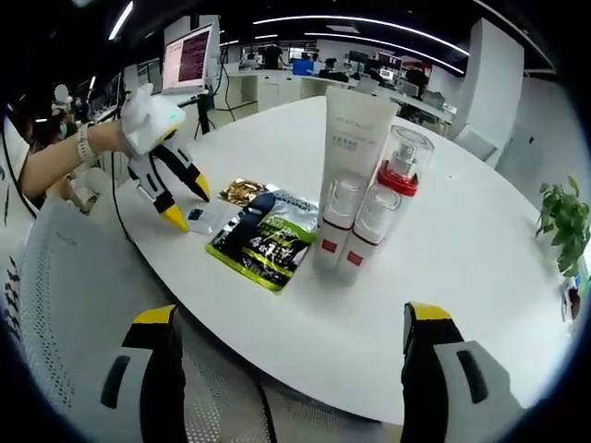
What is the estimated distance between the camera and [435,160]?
0.496 m

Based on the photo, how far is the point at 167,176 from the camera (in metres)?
0.360

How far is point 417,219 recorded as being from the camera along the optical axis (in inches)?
11.70

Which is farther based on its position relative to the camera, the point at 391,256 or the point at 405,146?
the point at 391,256

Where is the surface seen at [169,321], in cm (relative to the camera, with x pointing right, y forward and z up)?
(-6.3, 7.5, -5.1)

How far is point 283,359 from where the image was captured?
156mm

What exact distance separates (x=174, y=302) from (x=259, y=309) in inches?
4.35

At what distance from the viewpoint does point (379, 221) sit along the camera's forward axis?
14.5cm

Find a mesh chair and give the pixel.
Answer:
[65, 314]

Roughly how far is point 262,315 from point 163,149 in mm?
259

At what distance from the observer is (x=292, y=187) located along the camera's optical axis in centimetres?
33.5

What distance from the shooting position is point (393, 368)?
142mm

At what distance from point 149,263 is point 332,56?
201.43 inches

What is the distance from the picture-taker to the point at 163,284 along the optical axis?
0.677ft

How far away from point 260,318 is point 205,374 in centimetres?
9.0

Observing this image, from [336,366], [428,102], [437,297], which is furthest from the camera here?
[428,102]

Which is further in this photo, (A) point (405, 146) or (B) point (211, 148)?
(B) point (211, 148)

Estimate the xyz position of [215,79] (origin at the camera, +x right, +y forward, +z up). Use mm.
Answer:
(-1392, 2629, 2571)
